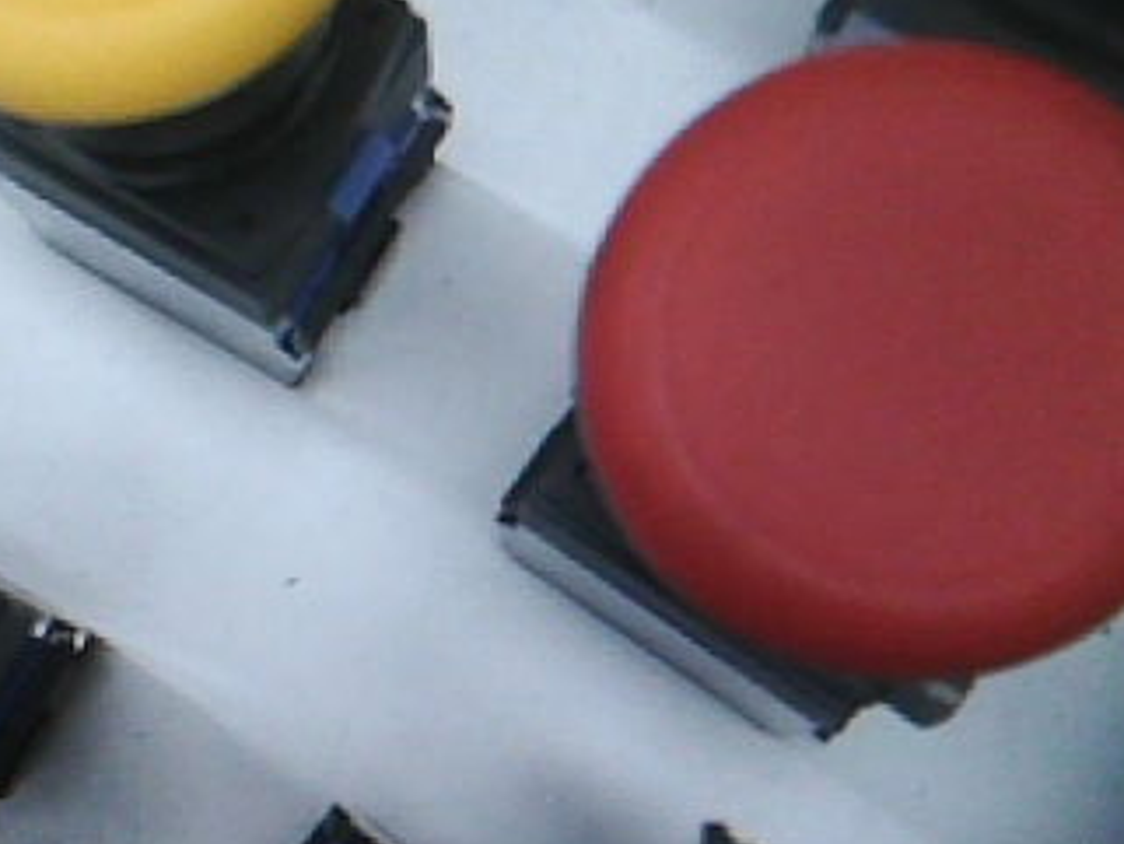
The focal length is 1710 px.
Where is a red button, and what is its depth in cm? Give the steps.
Pixel: (908, 330)
Edges: (910, 43), (910, 677)
Size in the image = 677 - 43 = 634 px
Physical size ~ 3.7 cm
Depth = focal length * physical size / size in the image = 1710 * 3.7 / 634 = 10.0 cm
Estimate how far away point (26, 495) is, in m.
0.18
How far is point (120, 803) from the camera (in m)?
0.17
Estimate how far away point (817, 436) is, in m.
0.10
